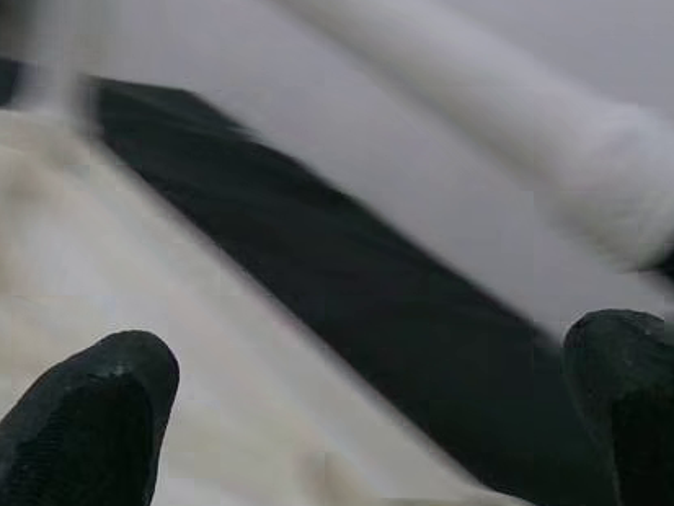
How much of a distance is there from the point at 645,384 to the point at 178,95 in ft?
2.639

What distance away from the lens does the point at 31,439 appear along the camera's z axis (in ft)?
0.223

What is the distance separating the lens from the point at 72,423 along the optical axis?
0.072m

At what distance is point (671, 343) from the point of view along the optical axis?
0.080m

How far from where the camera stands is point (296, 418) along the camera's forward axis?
0.960ft

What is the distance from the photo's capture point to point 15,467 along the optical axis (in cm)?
6.4

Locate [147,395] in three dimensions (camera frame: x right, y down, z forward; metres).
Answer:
(-0.025, 0.019, 0.085)

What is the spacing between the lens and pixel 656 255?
25.7 cm

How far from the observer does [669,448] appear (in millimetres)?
74

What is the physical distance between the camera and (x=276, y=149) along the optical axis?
0.826m

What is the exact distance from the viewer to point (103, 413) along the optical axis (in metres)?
0.076

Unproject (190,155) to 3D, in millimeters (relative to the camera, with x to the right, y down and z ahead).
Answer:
(-172, -113, 780)

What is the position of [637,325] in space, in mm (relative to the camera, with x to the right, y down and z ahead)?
(40, 10, 88)
